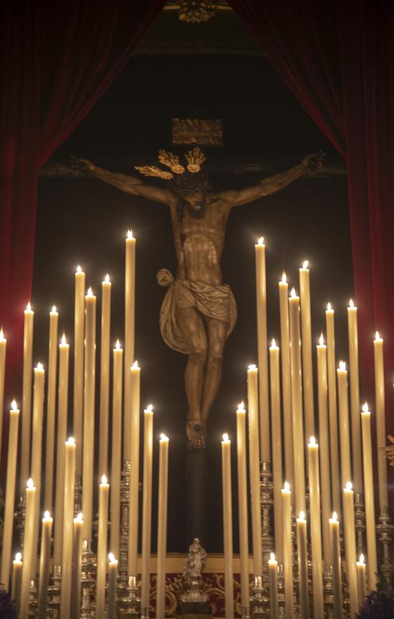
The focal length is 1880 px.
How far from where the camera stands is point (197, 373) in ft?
27.0

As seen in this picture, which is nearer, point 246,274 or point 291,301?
point 291,301

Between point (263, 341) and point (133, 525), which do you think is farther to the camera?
point (263, 341)

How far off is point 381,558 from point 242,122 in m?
2.64

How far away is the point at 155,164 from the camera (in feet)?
29.2

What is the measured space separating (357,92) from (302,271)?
1.59 metres

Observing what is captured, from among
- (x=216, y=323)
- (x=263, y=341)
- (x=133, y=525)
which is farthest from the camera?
(x=216, y=323)

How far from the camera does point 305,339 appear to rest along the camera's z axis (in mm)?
6934

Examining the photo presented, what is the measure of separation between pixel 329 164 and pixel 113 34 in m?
1.29

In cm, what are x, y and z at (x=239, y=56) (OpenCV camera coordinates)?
(21, -126, 934)

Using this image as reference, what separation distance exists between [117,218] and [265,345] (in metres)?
2.17

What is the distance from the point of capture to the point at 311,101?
8294 mm

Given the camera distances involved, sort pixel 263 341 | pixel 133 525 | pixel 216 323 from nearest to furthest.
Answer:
1. pixel 133 525
2. pixel 263 341
3. pixel 216 323

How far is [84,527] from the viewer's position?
6029 millimetres

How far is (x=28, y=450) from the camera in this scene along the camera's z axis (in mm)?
6887

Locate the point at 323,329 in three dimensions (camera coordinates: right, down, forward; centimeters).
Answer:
(59, 9, 874)

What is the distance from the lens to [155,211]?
8979 millimetres

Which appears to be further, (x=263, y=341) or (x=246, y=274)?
(x=246, y=274)

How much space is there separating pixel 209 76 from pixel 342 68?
1143 millimetres

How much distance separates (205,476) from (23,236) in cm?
131

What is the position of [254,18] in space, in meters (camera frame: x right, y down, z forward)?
(0.26, -1.30, 8.37)

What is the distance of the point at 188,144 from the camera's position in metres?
8.93

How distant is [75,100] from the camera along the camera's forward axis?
8.29 meters
